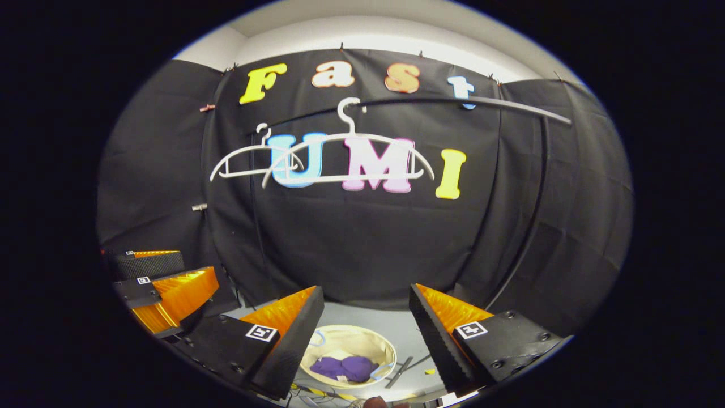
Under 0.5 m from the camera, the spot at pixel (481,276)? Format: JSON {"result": false}
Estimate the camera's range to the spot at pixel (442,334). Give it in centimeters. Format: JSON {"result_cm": 6.5}
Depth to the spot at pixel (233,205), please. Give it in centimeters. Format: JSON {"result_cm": 89.9}
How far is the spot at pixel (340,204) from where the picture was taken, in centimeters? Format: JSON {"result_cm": 92.0}
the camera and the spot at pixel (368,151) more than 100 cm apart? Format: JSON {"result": false}
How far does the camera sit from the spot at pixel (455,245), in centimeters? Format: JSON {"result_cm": 106.9}
